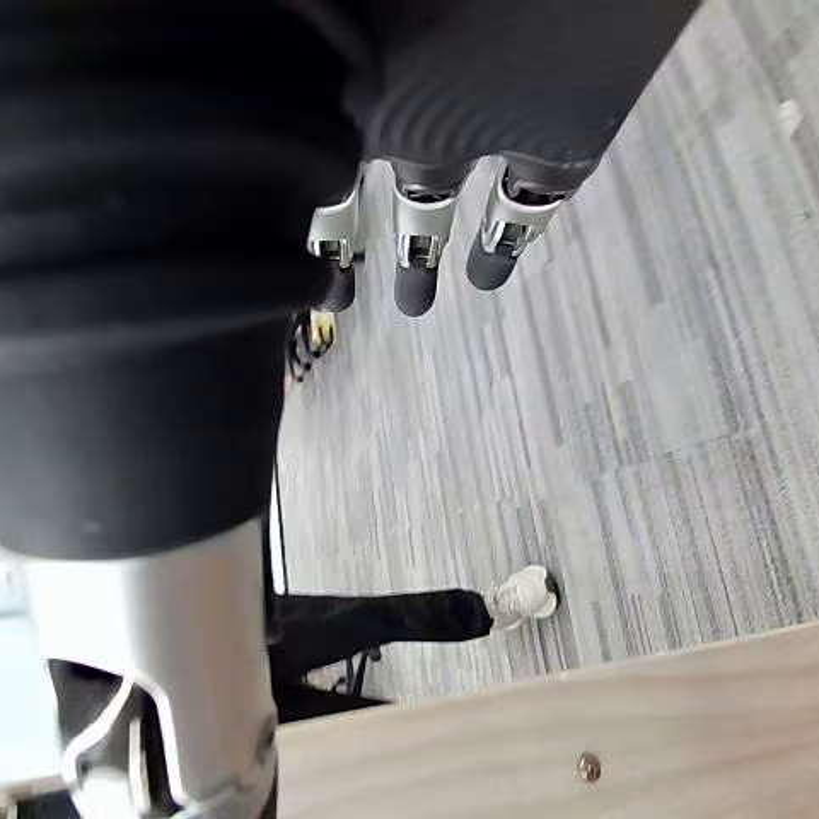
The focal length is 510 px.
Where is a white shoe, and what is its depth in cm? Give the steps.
Location: (526, 596)
Edges: (487, 608), (556, 585)
Apparent span = √((556 − 487)² + (608 − 585)²) = 73 px
True span ≈ 14.5 cm
Distance = focal length × true span ÷ apparent span = 510 × 14.5 ÷ 73 = 101.3 cm
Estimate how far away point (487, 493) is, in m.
1.23
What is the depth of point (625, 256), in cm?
92.0
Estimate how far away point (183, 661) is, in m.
0.07
